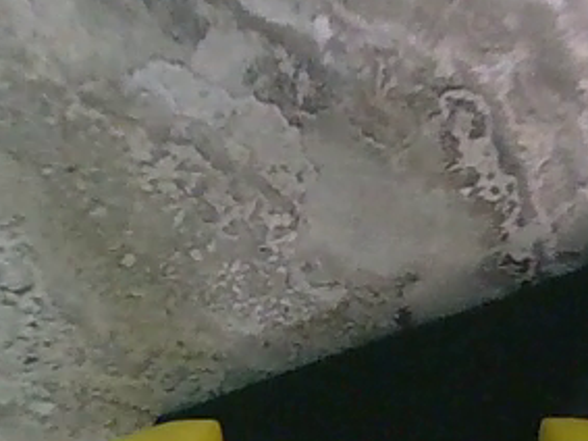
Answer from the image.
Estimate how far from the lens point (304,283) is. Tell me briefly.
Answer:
3.8 inches or so.
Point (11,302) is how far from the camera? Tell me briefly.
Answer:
Maybe 3.7 inches.
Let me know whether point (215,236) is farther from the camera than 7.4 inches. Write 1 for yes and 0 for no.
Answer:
0
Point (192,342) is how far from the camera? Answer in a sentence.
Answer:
I'd say 3.8 inches.
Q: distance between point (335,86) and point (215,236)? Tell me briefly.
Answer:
0.8 inches or so.
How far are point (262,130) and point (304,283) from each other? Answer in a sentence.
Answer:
It's about 0.8 inches.
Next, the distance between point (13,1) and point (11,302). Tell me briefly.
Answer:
roughly 1.3 inches
